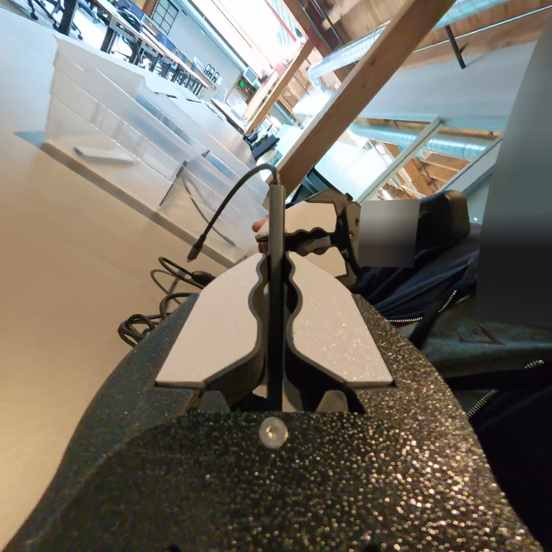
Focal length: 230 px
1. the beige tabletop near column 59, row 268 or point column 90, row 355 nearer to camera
point column 90, row 355
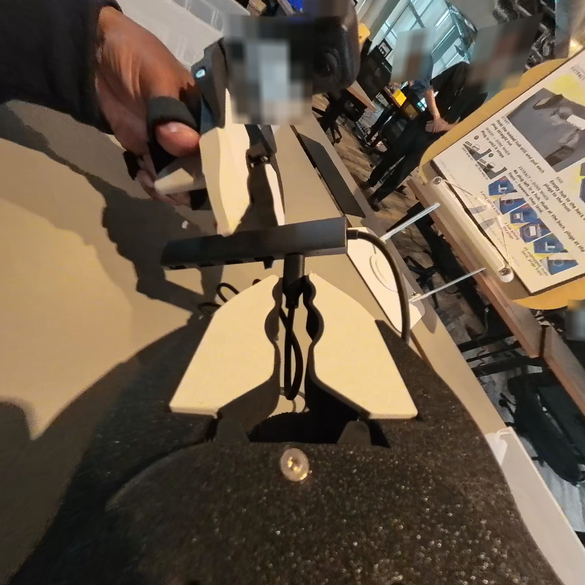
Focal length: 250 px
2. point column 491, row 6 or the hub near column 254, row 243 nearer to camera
the hub near column 254, row 243
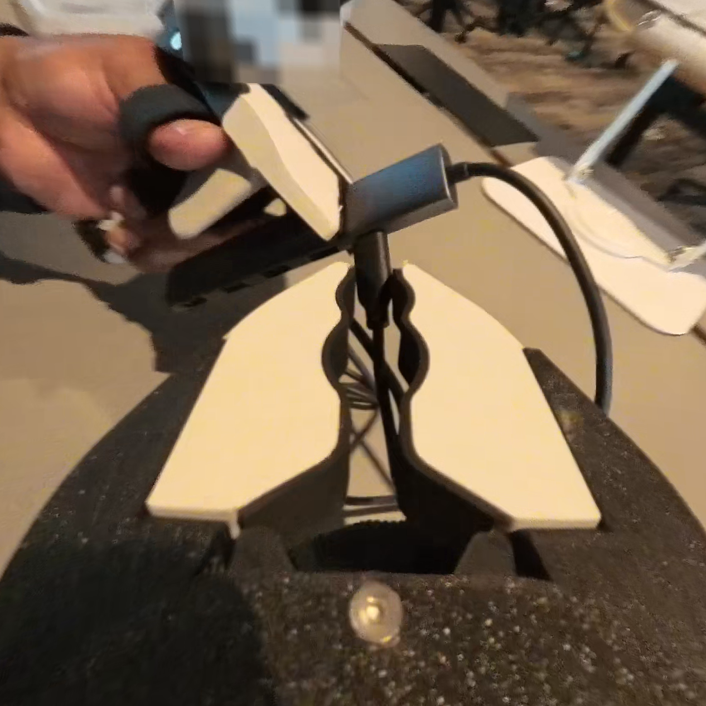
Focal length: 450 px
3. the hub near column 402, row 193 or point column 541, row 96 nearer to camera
the hub near column 402, row 193
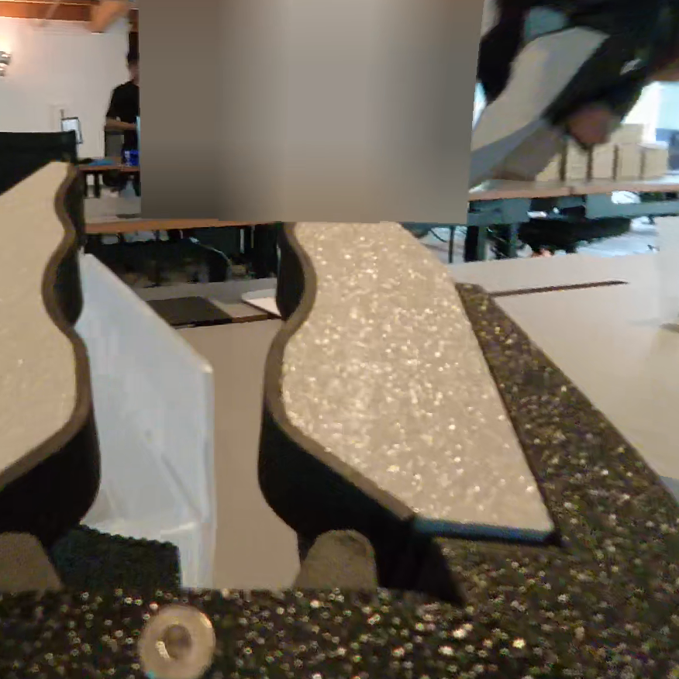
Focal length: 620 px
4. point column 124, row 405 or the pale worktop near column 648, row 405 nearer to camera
point column 124, row 405
